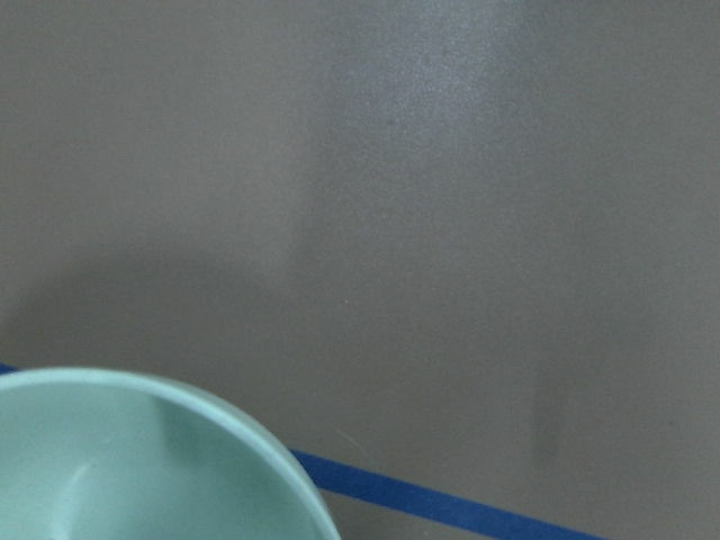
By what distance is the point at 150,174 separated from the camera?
17.3 cm

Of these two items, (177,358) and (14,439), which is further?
(177,358)

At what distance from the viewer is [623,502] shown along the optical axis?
6.89 inches

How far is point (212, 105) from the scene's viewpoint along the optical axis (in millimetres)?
175

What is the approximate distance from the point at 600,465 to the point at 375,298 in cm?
9.5

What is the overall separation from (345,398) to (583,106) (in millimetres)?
128

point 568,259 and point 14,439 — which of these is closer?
point 14,439

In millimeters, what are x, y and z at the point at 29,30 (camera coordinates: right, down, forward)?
(-111, -80, 173)

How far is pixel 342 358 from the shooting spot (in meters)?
0.174

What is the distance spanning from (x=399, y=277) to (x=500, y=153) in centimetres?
5.4

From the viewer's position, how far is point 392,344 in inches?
6.86

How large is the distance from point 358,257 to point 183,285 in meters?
0.059

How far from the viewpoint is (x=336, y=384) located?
173mm

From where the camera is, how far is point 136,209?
17.3 cm

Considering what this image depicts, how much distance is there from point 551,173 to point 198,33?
5.07 inches

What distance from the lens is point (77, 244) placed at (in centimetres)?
17.2

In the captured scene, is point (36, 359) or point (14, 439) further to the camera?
point (36, 359)

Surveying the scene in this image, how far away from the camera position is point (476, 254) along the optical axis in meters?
0.176

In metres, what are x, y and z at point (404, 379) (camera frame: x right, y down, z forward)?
(0.015, 0.037, 0.174)

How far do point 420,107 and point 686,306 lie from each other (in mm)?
114

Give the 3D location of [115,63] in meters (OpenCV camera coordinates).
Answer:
(-0.082, -0.069, 0.174)
